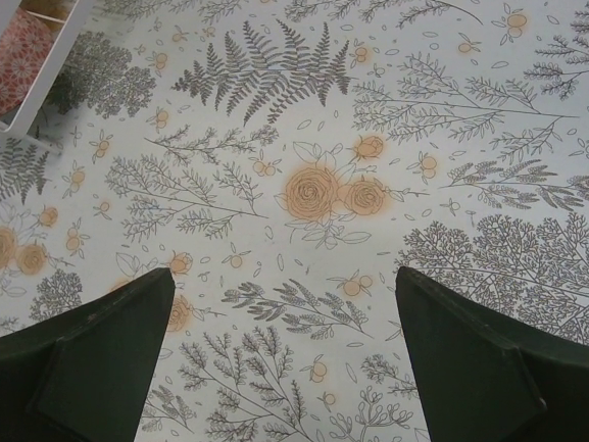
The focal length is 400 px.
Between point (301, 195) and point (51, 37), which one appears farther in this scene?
point (51, 37)

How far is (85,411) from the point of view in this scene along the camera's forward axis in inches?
3.30

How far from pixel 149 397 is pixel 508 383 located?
28.6 cm

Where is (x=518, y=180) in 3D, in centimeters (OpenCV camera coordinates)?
(15.4, -2.8, 27.7)

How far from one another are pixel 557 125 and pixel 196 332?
29.9cm

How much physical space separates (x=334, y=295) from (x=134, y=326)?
191 millimetres

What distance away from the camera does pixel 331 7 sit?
13.41 inches

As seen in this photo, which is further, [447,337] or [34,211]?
[34,211]

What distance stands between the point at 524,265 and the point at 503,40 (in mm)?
170

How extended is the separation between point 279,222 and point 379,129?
0.104 m

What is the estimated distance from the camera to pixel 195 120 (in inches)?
13.48

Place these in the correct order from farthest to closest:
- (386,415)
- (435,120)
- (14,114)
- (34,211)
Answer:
(34,211), (14,114), (435,120), (386,415)

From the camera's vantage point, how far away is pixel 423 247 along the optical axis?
0.280m

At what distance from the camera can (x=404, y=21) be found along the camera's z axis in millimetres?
323

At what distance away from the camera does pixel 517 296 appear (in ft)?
0.855

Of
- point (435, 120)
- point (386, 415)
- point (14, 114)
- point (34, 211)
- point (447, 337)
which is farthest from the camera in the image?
point (34, 211)

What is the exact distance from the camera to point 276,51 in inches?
13.46

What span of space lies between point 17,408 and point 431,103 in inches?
12.02

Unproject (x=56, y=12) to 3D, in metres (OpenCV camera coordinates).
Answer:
(-0.245, -0.215, 0.407)

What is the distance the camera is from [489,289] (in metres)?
0.265

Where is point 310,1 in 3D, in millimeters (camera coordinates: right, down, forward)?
(14, -190, 346)

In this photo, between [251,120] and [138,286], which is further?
[251,120]

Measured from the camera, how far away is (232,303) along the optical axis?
0.299 meters
